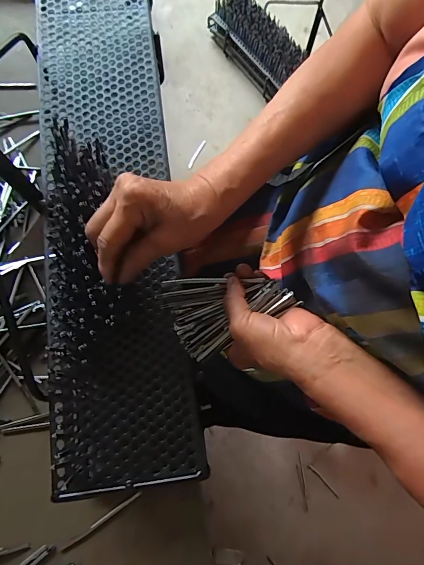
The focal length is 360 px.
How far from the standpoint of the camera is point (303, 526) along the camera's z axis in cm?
84.5

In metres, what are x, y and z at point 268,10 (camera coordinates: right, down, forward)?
(0.166, -0.807, 1.077)

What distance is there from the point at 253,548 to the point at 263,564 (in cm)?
3.7

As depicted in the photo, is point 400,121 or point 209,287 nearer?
point 400,121

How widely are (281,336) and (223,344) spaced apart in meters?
0.068

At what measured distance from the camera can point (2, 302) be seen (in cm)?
45.0

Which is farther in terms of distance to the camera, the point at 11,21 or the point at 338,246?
the point at 11,21

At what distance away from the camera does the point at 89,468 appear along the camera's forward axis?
34.3 cm

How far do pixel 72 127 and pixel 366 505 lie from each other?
37.92 inches

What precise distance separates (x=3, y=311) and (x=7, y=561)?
280 mm

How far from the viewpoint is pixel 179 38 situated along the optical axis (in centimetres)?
123.3

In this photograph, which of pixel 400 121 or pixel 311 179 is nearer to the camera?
pixel 400 121

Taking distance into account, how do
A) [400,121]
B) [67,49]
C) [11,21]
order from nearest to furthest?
1. [400,121]
2. [67,49]
3. [11,21]

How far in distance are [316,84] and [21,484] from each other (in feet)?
1.724

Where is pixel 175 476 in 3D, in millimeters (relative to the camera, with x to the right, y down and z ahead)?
(-35, 187, 347)

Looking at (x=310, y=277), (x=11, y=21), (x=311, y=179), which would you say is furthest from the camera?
(x=11, y=21)

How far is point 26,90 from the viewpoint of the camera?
0.549 meters

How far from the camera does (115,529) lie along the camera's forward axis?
0.409 meters

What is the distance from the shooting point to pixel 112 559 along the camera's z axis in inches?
15.78

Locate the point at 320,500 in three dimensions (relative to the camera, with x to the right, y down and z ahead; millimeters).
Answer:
(259, 521, 858)

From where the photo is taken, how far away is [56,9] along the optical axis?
47.1cm

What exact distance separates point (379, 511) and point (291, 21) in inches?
55.50

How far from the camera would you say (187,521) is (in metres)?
0.408
